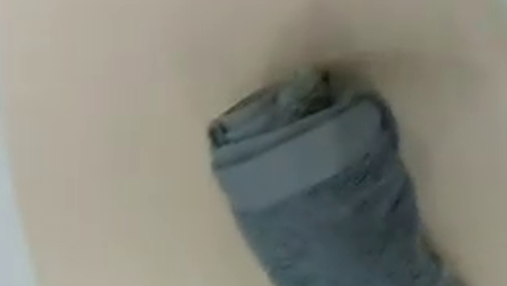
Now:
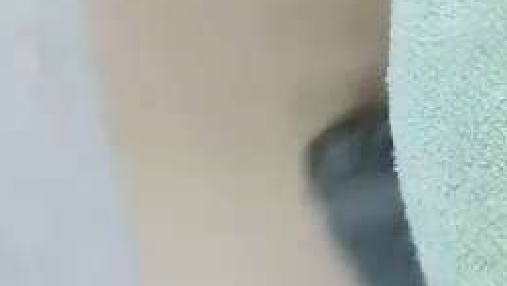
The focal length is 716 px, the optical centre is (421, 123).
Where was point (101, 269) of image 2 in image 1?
out of view
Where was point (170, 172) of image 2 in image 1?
[63, 187]
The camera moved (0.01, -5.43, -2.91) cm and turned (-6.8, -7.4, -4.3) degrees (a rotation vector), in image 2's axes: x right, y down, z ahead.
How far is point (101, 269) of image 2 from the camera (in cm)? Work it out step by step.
Match in image 1: out of view, so can't triangulate
Depth ≈ 176.2 cm
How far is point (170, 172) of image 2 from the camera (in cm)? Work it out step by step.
Match in image 1: (63, 187)
Lens distortion: too large to triangulate
Depth ≈ 43.6 cm
